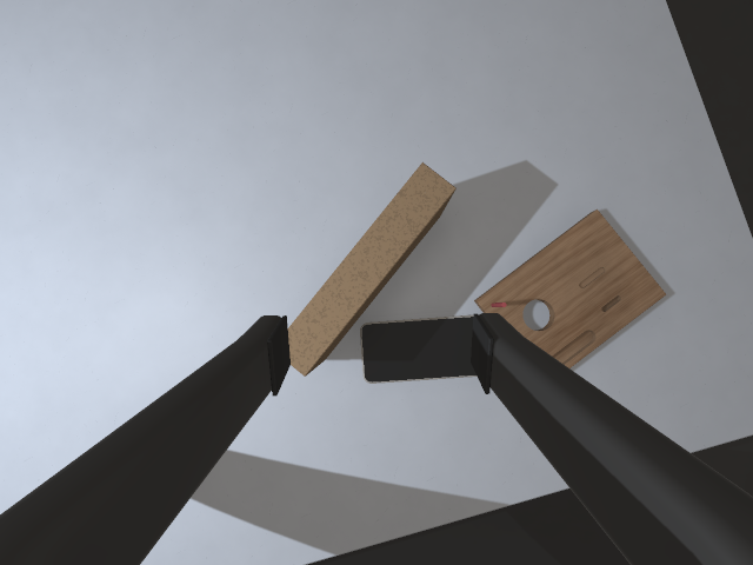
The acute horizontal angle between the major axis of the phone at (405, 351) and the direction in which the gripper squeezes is 3°.
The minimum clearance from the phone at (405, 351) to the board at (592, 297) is 0.4 centimetres.
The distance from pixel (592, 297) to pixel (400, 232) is 25.3 centimetres.
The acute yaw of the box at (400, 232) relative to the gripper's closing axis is 51°.
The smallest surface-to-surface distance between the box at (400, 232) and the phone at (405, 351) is 0.8 centimetres.
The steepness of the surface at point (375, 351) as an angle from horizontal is 0°.
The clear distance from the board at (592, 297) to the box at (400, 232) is 9.4 centimetres.
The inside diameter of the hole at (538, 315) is 3.7 centimetres.
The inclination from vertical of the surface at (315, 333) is 90°.
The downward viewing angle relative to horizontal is 86°.
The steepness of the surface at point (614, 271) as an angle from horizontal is 0°.
